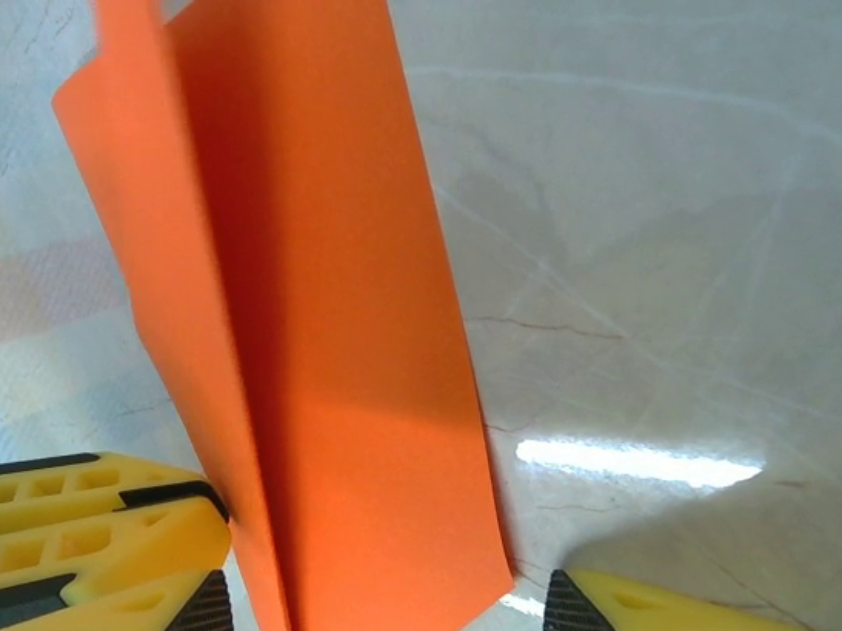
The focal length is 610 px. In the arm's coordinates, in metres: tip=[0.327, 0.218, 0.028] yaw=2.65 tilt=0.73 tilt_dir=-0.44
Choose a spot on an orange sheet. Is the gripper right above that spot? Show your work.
Orange sheet: pixel (242, 137)
Where the gripper would land: (448, 543)
Gap right in the image ≈ -0.042 m
Gap up in the image ≈ 0.062 m
Image right, in the arm's axes = (cos(yaw), sin(yaw)) = (cos(2.65), sin(2.65)) = (-0.882, 0.472)
Image up, in the arm's axes = (-sin(yaw), cos(yaw)) = (-0.472, -0.882)
Move = gap right × image right + gap up × image up = -0.042 × (-0.882, 0.472) + 0.062 × (-0.472, -0.882) = (0.008, -0.075) m
Target = tip + move = (0.327, 0.218) + (0.008, -0.075) = (0.335, 0.143) m
Distance to move = √(0.008² + (-0.075)²) = 0.075 m
Lined up (within 0.02 m)? 0.075 ≥ 0.02, so no
